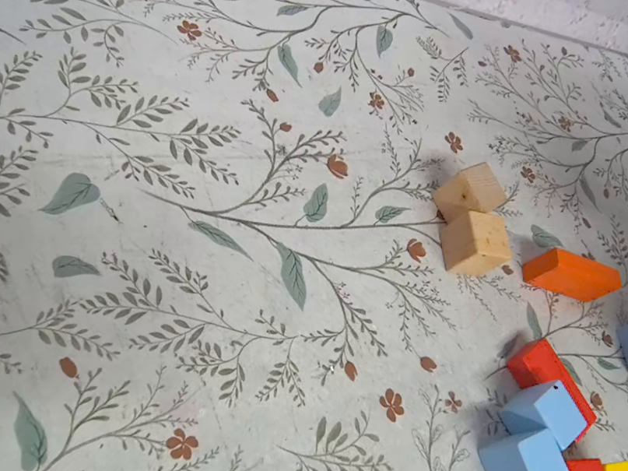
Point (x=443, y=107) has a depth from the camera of 0.451 m.
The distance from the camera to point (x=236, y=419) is 0.254 m.
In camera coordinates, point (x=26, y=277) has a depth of 0.238 m.
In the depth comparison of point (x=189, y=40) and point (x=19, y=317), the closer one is point (x=19, y=317).
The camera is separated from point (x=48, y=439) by 0.210 m.
